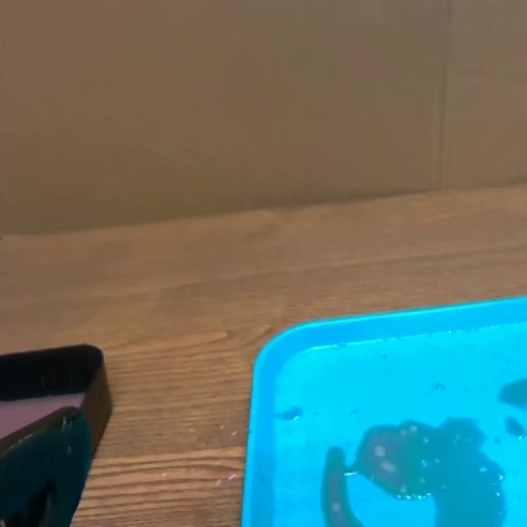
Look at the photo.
From the fingertips, how far forward (along the gripper axis) is the tray near (393, 390) (centimetres)? 18
left or right of the gripper, the tray near (393, 390)? right
